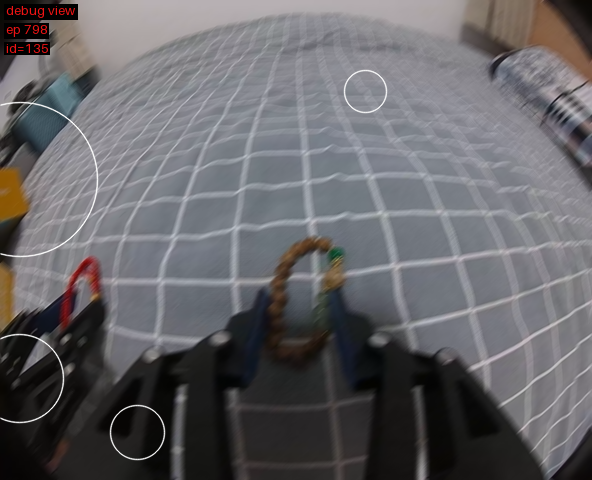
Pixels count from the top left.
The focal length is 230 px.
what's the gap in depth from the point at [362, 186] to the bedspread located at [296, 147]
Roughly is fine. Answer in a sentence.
From the viewpoint, the bedspread located at [296, 147] is farther than the point at [362, 186] by approximately 3 cm.
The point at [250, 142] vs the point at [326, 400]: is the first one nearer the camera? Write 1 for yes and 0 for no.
0
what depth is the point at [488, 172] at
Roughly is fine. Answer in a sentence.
The camera sees the point at [488, 172] at a depth of 17 cm.
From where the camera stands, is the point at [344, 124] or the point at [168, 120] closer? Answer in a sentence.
Comparing how far the point at [344, 124] and the point at [168, 120] are from the camera, the nearer is the point at [344, 124].
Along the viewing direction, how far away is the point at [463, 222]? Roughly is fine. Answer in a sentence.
The estimated depth of the point at [463, 222] from the camera is 14 cm.
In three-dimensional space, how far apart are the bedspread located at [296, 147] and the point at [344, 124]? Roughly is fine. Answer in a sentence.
The straight-line distance between the bedspread located at [296, 147] and the point at [344, 124] is 7 cm.
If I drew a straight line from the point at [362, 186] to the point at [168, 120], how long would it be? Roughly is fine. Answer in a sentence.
In the real scene, the point at [362, 186] and the point at [168, 120] are separated by 30 cm, point to point.
